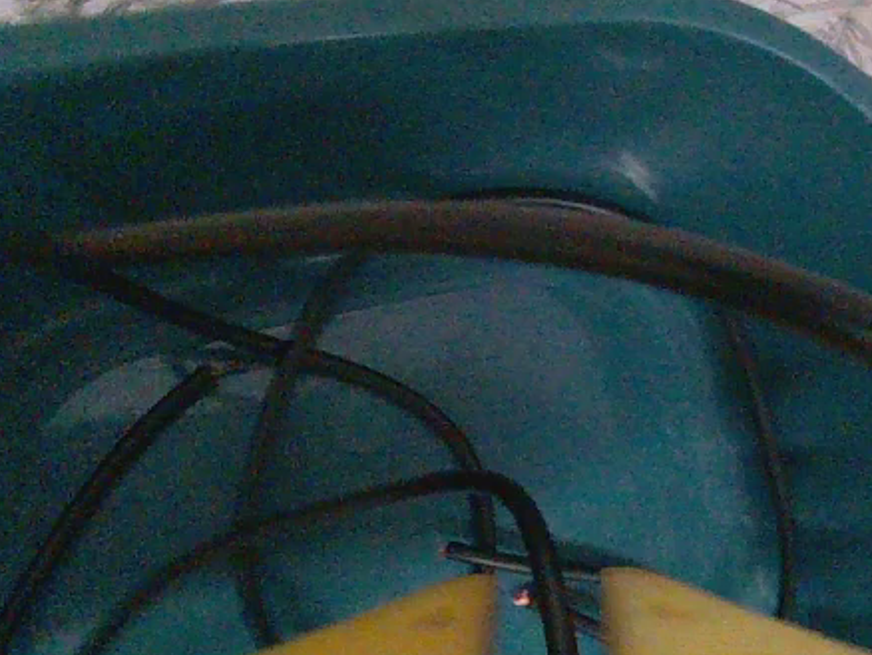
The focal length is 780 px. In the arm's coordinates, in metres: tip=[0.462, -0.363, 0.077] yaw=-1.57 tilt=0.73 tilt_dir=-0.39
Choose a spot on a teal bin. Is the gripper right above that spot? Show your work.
Teal bin: at (669, 106)
Going straight down, the gripper lands at: (464, 576)
Gap right in the picture ≈ 0.018 m
Gap up in the picture ≈ 0.068 m
Picture right, in the arm's axes = (cos(yaw), sin(yaw)) = (cos(-1.57), sin(-1.57)) = (0.001, -1.000)
Picture up, in the arm's axes = (-sin(yaw), cos(yaw)) = (1.000, 0.001)
Move = gap right × picture right + gap up × picture up = 0.018 × (0.001, -1.000) + 0.068 × (1.000, 0.001) = (0.068, -0.018) m
New position = tip + move = (0.462, -0.363) + (0.068, -0.018) = (0.530, -0.381) m
Distance to move = √(0.068² + (-0.018)²) = 0.070 m
Lined up (within 0.02 m)? 0.070 ≥ 0.02, so no
